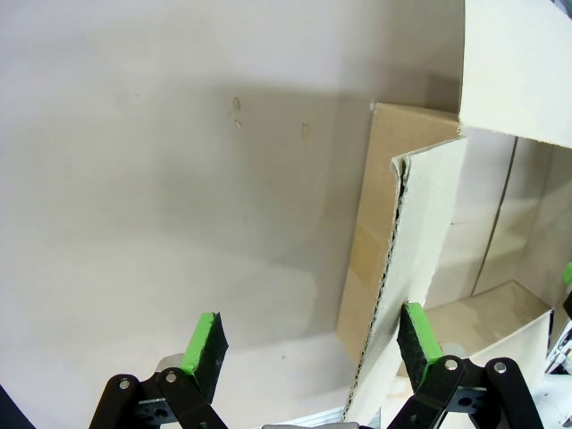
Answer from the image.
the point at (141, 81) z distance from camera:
19.5 cm
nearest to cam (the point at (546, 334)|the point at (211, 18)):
the point at (211, 18)
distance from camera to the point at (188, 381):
9.1 cm
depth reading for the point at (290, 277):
30.0 cm
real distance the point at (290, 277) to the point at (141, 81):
21.0 cm
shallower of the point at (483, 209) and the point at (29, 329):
the point at (29, 329)
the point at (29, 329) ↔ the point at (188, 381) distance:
27.4 cm
